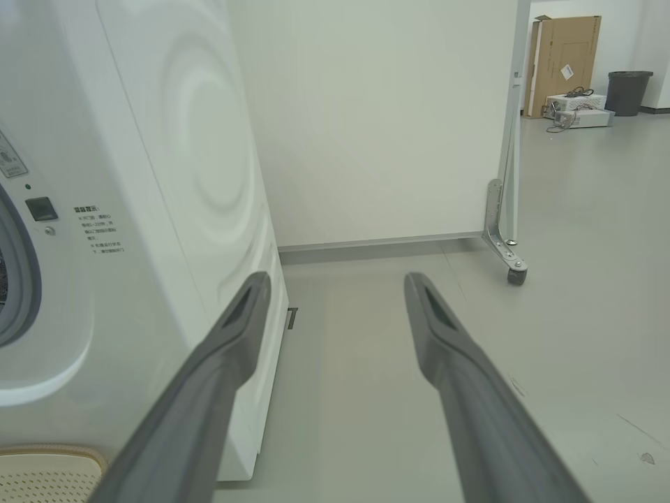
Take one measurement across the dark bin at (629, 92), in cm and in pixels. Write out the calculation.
True span: about 27.9 cm
Edge pixels: (607, 90), (643, 94)
Span in pixels = sqrt((643 - 607)^2 + (94 - 90)^2) = 36 px
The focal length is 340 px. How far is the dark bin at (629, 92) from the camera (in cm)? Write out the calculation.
Depth = focal length * true span / span in pixels = 340 * 27.9 / 36 = 263.5 cm
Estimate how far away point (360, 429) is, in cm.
59.3
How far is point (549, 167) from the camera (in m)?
1.714
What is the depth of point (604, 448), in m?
0.491
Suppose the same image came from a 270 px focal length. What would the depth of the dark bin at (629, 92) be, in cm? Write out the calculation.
Depth = focal length * true span / span in pixels = 270 * 27.9 / 36 = 209.2 cm
